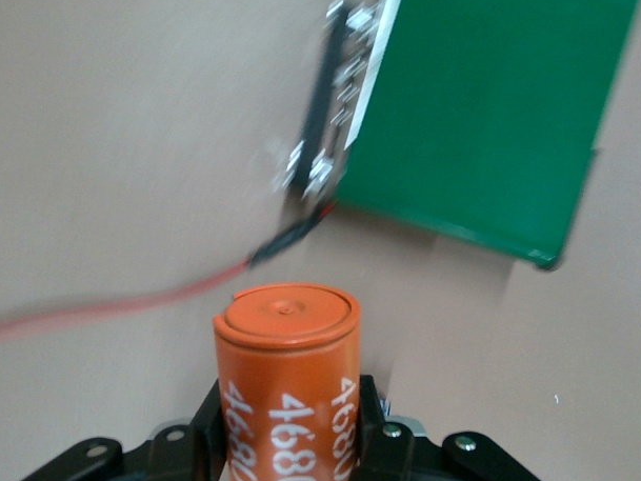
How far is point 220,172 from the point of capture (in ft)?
0.908

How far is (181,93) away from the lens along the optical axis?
268mm

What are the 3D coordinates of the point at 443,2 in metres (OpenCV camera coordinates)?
(0.068, -0.131, 0.223)

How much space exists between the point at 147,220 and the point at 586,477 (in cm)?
42.2

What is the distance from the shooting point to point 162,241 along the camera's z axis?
0.273 meters

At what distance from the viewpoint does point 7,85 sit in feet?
0.818

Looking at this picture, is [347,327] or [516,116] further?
[516,116]

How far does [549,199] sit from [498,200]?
34mm

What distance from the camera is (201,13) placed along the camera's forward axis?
0.875 feet

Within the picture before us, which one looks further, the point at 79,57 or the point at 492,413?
the point at 492,413

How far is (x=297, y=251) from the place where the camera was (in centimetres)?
29.1

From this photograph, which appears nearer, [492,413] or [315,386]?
[315,386]

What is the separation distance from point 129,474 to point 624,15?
0.330 meters

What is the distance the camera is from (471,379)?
325 millimetres

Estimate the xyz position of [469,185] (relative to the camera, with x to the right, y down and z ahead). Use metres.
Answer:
(0.087, -0.032, 0.236)

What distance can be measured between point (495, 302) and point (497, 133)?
0.484ft

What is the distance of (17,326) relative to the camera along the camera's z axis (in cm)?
26.0
